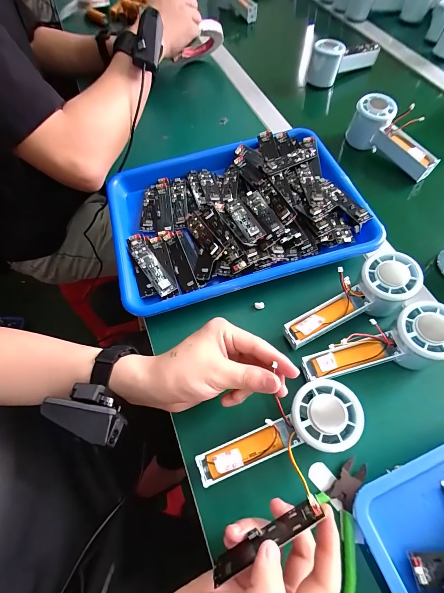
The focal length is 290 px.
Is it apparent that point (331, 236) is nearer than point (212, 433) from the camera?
No

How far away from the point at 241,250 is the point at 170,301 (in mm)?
106

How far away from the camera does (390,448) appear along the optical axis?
0.286m

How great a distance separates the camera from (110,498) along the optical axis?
0.323 metres

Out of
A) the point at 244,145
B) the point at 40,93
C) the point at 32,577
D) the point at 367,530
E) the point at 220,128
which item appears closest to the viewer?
the point at 367,530

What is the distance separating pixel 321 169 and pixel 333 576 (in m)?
0.447

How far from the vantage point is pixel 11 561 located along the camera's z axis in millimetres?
264

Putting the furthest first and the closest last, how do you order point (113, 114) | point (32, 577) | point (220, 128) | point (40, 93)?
point (220, 128), point (113, 114), point (40, 93), point (32, 577)

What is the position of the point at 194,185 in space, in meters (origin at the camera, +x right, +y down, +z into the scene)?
(-0.043, -0.171, 0.453)

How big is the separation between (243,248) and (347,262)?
0.133 meters

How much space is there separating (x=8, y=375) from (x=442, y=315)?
44.3 centimetres

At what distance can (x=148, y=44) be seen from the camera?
40.4 centimetres

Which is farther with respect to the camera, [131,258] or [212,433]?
[131,258]

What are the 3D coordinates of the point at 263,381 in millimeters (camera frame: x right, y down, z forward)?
(34, 70, 244)

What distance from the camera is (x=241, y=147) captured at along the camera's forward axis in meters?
0.454

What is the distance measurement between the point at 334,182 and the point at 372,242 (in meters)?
0.109

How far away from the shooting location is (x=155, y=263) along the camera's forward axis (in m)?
0.381

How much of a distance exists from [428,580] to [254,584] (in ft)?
0.499

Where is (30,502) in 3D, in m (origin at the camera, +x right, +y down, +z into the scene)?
(-0.189, 0.204, 0.291)

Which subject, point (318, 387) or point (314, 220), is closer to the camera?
point (318, 387)

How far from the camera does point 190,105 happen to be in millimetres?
687

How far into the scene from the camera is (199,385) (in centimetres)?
24.4

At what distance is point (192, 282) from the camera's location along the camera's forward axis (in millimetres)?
373
